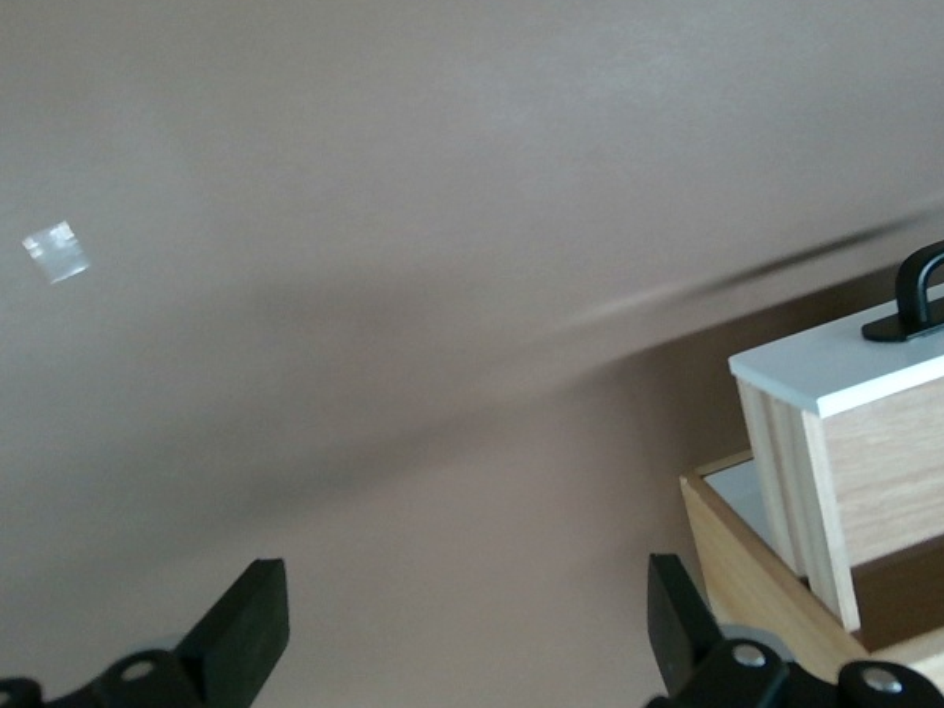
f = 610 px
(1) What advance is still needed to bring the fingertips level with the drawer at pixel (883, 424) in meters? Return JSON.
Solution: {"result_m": 0.191}
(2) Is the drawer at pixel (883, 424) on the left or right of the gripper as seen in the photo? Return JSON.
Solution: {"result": "right"}
